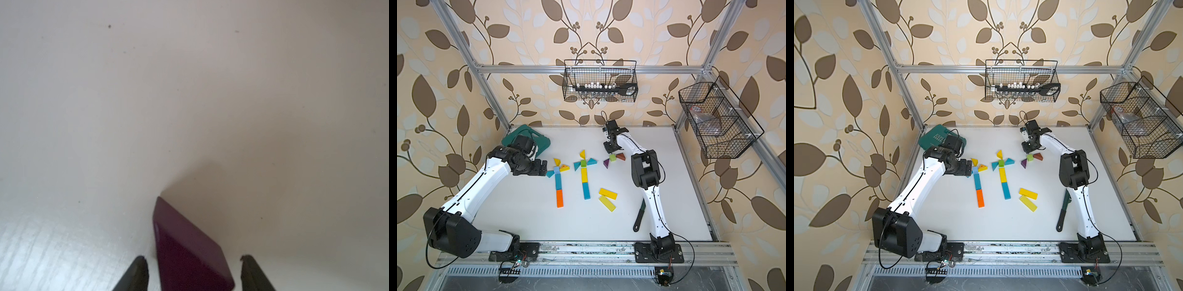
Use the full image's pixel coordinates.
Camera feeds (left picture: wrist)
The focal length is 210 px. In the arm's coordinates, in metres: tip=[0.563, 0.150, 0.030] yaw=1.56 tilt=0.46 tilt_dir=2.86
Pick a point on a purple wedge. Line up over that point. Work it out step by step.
Purple wedge: at (188, 274)
Going straight down, the gripper lands at: (192, 270)
Gap right in the picture ~ -0.003 m
Gap up in the picture ~ 0.009 m
Picture right, in the arm's axes = (cos(yaw), sin(yaw)) = (cos(1.56), sin(1.56)) = (0.011, 1.000)
Picture up, in the arm's axes = (-sin(yaw), cos(yaw)) = (-1.000, 0.011)
Move = gap right * picture right + gap up * picture up = -0.003 * (0.011, 1.000) + 0.009 * (-1.000, 0.011) = (-0.009, -0.003) m
Goal = tip + move = (0.563, 0.150) + (-0.009, -0.003) = (0.554, 0.147) m
Distance to move = sqrt((-0.009)**2 + (-0.003)**2) = 0.009 m
Already lined up (within 0.02 m)? 0.009 < 0.02, so yes
